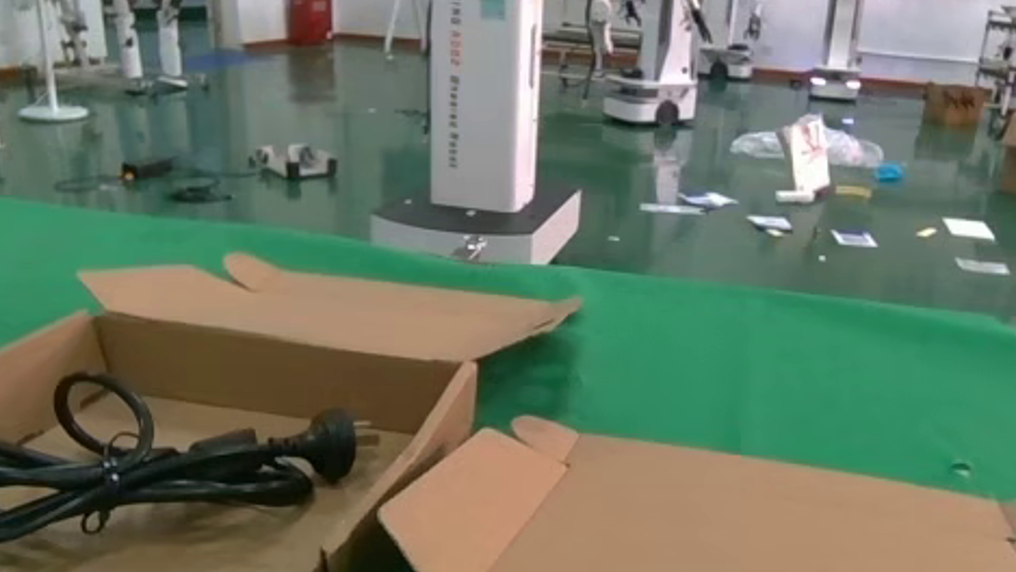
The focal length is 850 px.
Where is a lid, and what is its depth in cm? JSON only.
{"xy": [417, 323], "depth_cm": 58.9}
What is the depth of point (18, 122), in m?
4.813
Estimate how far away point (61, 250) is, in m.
0.763
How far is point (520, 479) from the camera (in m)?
0.415
